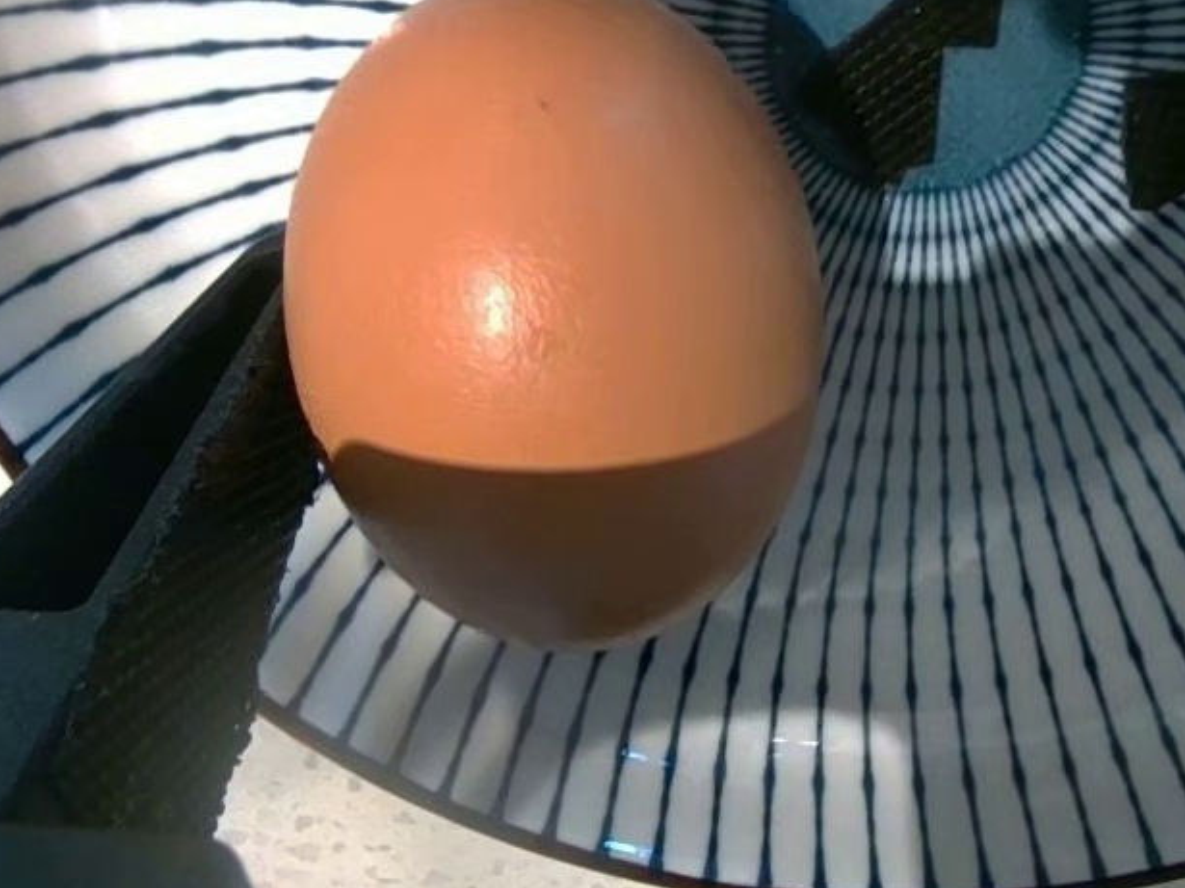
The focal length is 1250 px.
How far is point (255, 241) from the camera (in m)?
0.121
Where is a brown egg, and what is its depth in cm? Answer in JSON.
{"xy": [550, 264], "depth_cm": 8.3}
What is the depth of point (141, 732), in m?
0.077
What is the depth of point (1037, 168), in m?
0.127
